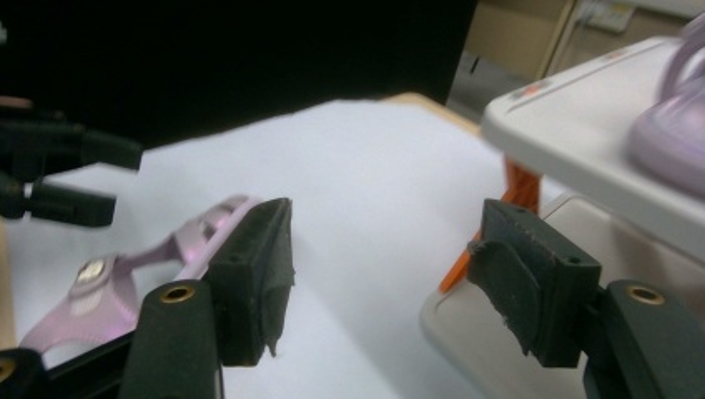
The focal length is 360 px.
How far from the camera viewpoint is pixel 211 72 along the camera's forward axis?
3.299ft

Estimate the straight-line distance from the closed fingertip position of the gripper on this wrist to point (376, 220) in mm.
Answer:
246

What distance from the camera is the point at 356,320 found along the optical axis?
27.3cm

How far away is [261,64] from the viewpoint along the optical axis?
1.092 metres

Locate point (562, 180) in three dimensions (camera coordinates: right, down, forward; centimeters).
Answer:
(8.3, -0.7, 14.2)

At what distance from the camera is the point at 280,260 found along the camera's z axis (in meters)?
0.085

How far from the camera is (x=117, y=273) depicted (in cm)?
22.6

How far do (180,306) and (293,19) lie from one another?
46.04 inches

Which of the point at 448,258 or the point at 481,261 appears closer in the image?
the point at 481,261

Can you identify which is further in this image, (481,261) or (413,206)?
(413,206)

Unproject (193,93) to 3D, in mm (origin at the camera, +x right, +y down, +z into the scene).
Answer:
(-442, -294, 1006)

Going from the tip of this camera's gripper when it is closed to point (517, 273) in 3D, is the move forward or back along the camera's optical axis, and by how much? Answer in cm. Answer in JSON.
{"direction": "back", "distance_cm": 3.4}

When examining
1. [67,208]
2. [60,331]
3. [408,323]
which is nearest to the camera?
[60,331]

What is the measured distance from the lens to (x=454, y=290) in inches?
11.35

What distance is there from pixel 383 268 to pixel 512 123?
18.5 centimetres

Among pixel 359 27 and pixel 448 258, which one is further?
pixel 359 27

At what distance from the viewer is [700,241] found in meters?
0.115

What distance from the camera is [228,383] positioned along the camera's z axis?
0.763ft

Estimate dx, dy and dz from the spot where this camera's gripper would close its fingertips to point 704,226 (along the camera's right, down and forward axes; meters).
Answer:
(0.102, 0.002, 0.001)

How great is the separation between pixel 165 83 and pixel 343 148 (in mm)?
725

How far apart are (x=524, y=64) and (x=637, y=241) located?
5.004ft

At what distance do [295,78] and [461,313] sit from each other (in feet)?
3.548

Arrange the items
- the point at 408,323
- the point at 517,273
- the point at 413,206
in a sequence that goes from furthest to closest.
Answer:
the point at 413,206, the point at 408,323, the point at 517,273

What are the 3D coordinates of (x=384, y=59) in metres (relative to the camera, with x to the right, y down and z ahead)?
(0.131, -0.556, 1.429)

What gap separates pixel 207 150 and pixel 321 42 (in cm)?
89.9

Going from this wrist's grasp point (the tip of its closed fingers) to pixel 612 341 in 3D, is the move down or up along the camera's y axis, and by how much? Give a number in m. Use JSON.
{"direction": "down", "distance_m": 0.017}

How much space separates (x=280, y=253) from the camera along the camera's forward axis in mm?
85
